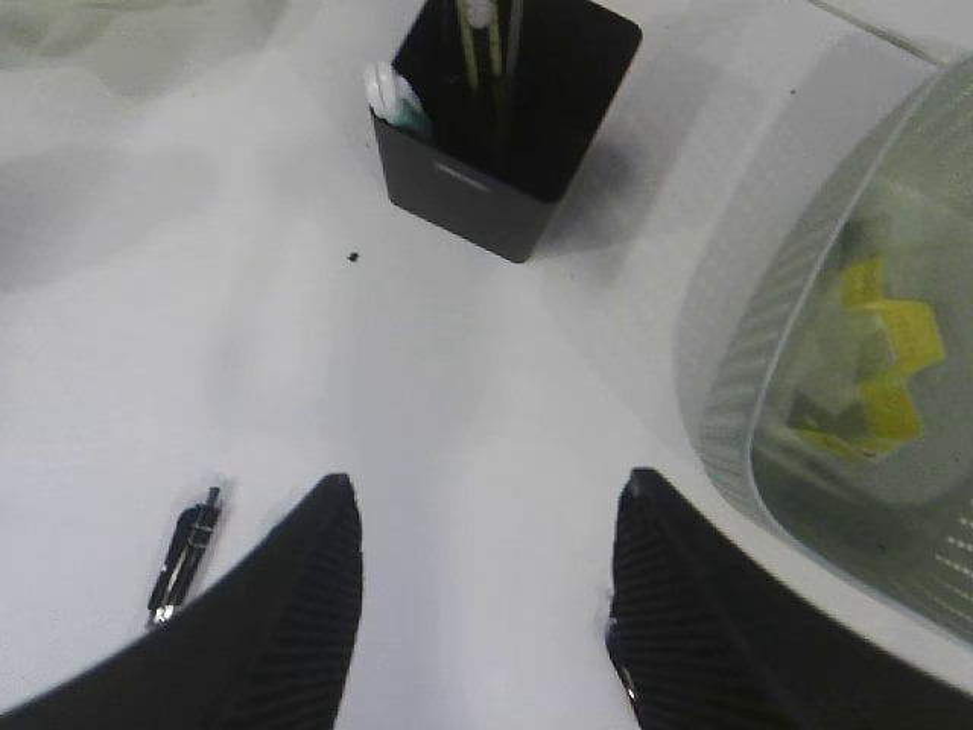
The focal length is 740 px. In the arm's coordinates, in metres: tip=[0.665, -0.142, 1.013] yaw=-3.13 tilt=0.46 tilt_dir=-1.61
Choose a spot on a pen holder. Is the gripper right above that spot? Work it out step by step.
Pen holder: pixel (488, 181)
Going straight down, the gripper lands at: (460, 408)
Offset right in the image: about 0.009 m
Offset up in the image: about 0.084 m
Image right, in the arm's axes = (cos(yaw), sin(yaw)) = (cos(-3.13), sin(-3.13)) = (-1.000, -0.012)
Image up, in the arm's axes = (-sin(yaw), cos(yaw)) = (0.012, -1.000)
Move = offset right * image right + offset up * image up = 0.009 * (-1.000, -0.012) + 0.084 * (0.012, -1.000) = (-0.008, -0.084) m
Target = tip + move = (0.665, -0.142) + (-0.008, -0.084) = (0.657, -0.226) m
Length of the move = sqrt((-0.008)^2 + (-0.084)^2) = 0.084 m
Lined up (within 0.02 m)? 0.084 >= 0.02, so no
